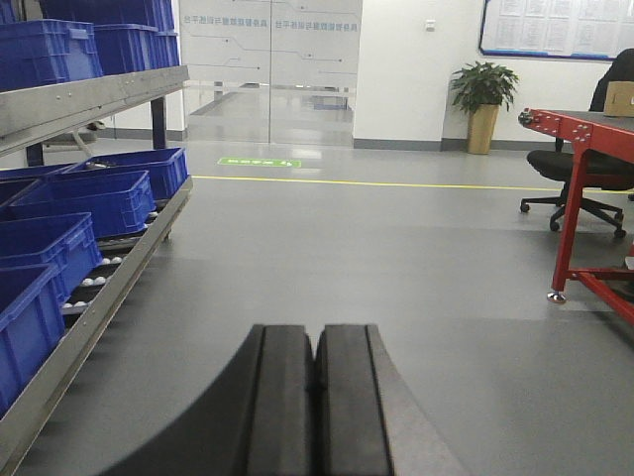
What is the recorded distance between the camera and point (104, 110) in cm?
133.9

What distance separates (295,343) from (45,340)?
3.735ft

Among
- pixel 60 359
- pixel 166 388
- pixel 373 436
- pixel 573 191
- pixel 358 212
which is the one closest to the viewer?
pixel 373 436

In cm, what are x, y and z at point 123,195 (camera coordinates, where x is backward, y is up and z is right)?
(-171.3, 7.1, -65.2)

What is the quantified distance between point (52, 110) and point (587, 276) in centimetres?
205.0

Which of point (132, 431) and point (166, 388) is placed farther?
point (166, 388)

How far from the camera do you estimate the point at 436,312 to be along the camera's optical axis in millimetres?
1981

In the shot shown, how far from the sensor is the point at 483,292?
2.171 metres

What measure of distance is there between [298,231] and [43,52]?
1.792 meters

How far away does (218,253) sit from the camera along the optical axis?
8.034ft

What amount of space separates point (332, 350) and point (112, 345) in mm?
1769

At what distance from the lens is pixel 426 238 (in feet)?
9.061

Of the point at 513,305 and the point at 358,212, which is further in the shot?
the point at 358,212

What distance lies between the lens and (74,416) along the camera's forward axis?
135.5 centimetres

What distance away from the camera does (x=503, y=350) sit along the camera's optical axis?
1752 millimetres

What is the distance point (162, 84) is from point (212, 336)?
979 millimetres

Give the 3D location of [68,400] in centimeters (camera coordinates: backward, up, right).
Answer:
(-141.1, -53.3, -69.4)

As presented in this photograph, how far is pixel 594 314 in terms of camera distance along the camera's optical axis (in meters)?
2.016

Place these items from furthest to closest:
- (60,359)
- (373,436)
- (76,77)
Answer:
(76,77) > (60,359) > (373,436)

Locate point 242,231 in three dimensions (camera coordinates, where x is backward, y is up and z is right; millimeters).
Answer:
(-2750, -88, -375)

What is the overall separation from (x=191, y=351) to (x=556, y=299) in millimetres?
1532

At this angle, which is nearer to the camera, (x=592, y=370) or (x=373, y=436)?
(x=373, y=436)

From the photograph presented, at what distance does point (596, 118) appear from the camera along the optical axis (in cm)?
208.0
